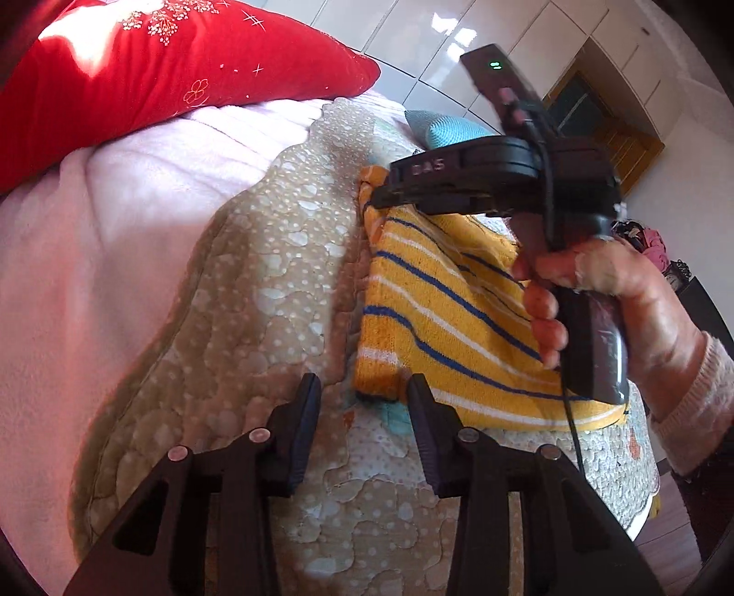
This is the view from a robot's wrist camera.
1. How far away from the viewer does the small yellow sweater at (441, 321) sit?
Looks like 15.9cm.
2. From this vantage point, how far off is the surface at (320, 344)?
I'd say 14.1cm.
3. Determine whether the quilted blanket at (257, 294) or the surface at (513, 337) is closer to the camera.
The quilted blanket at (257, 294), I think.
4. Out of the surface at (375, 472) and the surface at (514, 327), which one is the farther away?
Farther: the surface at (514, 327)
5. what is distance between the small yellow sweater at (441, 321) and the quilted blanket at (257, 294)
It comes to 10.2cm.
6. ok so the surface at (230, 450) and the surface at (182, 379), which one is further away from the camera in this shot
The surface at (182, 379) is more distant.
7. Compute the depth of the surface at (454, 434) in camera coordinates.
7.9cm from the camera.
